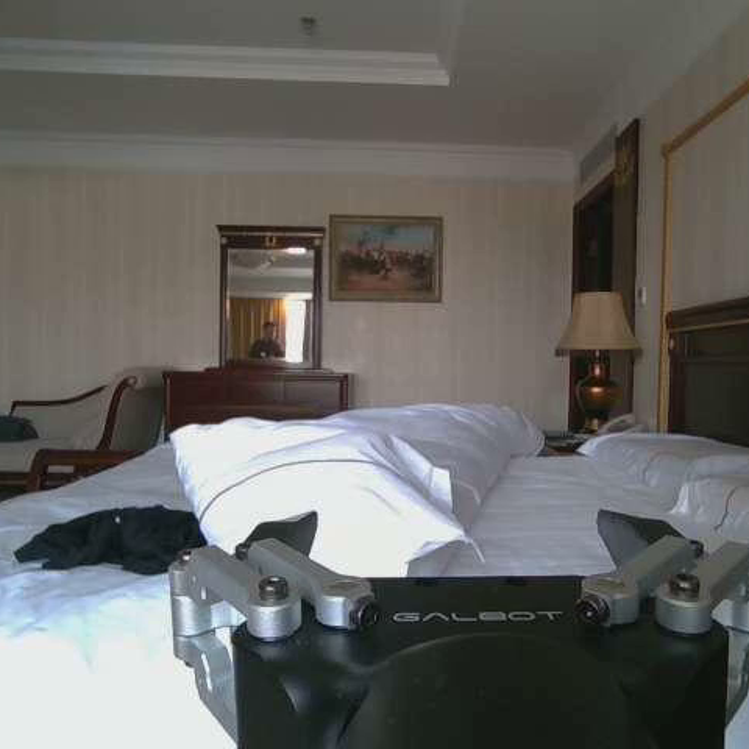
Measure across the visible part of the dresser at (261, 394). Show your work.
True size ≈ 113.4 cm
Edge pixels: (166, 402), (349, 387)
Apparent size = √((349 − 166)² + (402 − 387)²) = 184 px
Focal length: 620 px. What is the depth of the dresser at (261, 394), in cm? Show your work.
Depth = focal length × true size ÷ apparent size = 620 × 113.4 ÷ 184 = 382.1 cm
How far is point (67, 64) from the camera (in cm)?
320.0
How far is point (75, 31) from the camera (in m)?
3.06
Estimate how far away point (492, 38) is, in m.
2.88
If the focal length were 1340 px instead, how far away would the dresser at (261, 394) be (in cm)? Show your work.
Depth = focal length × true size ÷ apparent size = 1340 × 113.4 ÷ 184 = 825.8 cm
